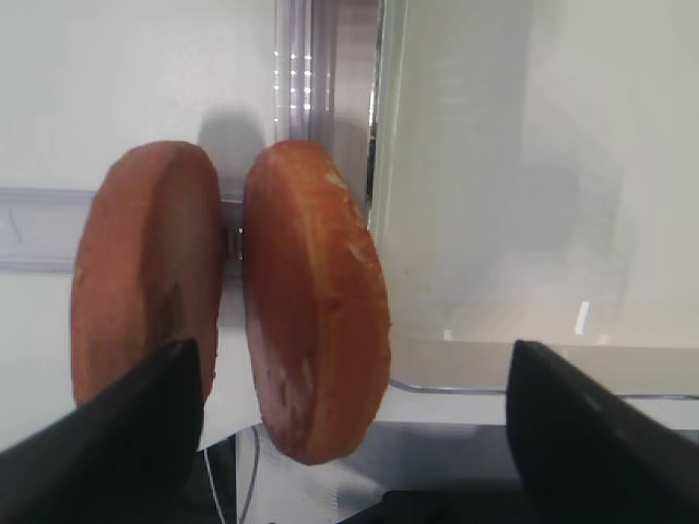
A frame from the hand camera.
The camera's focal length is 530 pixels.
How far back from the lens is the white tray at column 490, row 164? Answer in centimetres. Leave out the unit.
21.1
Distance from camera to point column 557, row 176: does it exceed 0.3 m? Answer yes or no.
no
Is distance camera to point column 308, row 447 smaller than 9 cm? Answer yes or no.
no
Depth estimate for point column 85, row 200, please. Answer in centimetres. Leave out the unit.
20.9
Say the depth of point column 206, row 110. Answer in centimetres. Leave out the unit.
20.0
